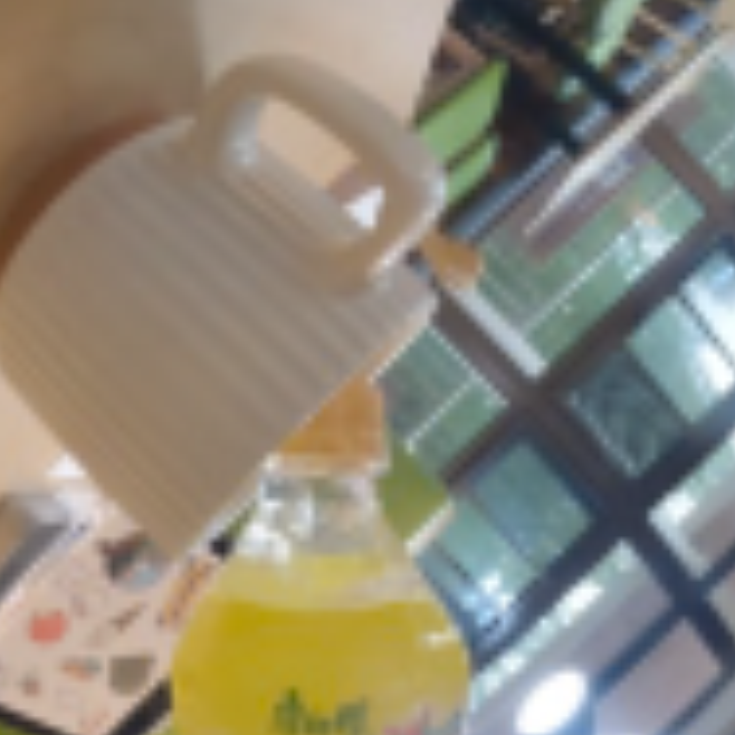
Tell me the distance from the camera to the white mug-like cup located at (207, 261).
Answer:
12.6 cm
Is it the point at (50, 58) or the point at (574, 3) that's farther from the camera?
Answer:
The point at (574, 3)
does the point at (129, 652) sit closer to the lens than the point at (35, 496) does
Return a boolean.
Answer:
False
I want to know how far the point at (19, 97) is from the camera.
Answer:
10.5 cm
